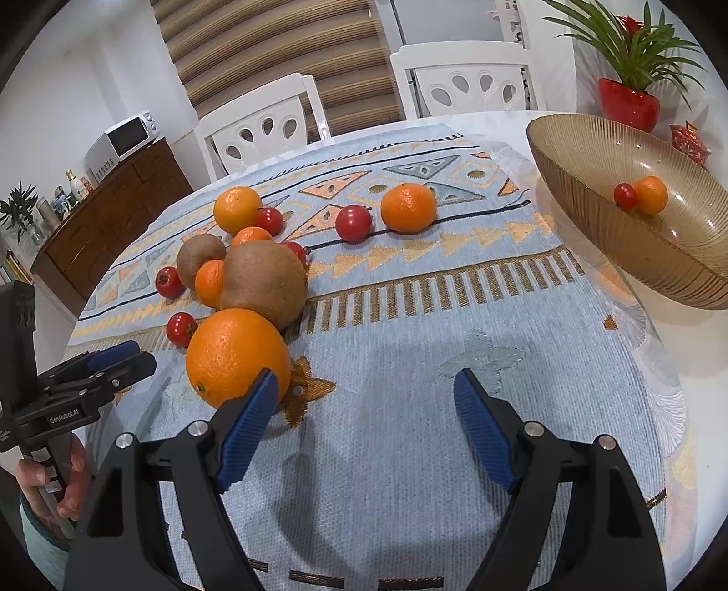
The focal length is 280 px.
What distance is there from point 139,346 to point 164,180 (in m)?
1.702

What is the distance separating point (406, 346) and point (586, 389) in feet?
0.328

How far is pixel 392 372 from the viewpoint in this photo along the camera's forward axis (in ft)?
0.465

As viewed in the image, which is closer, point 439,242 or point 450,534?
point 450,534

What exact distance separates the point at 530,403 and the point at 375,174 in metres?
0.260

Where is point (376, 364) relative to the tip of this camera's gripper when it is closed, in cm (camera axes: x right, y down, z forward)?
(0.5, -0.2, 1.8)

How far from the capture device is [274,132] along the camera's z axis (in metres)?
0.602

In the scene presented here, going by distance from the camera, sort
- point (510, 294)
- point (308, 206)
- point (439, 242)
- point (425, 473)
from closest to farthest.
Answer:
1. point (425, 473)
2. point (510, 294)
3. point (439, 242)
4. point (308, 206)

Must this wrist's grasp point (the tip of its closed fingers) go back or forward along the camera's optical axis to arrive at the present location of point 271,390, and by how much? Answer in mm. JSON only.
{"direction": "back", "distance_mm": 22}

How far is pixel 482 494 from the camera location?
8.9 centimetres

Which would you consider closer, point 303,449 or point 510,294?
point 303,449

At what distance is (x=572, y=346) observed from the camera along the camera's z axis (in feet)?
0.381

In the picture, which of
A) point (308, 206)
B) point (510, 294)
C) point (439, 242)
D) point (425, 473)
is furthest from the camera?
point (308, 206)

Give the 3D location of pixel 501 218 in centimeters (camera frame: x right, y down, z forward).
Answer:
(10.7, -6.4, 19.5)

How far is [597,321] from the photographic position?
0.118 metres

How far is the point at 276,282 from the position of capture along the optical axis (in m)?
0.159

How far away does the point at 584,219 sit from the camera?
13.3 centimetres

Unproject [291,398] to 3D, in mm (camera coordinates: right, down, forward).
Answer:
(-41, 55, 148)

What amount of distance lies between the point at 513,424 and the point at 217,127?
2.765ft

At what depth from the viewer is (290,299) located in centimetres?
16.5

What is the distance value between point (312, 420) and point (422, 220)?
0.153 m

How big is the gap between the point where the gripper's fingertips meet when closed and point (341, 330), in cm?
4.6

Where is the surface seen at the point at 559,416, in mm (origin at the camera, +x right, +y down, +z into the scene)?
(90, 53, 98)

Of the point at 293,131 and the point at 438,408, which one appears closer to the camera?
the point at 438,408

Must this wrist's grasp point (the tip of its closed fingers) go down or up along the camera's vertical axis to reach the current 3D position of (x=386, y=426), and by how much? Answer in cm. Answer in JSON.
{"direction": "down", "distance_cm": 2.3}

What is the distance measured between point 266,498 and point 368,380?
0.276 feet

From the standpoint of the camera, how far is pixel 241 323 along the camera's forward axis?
4.90 inches
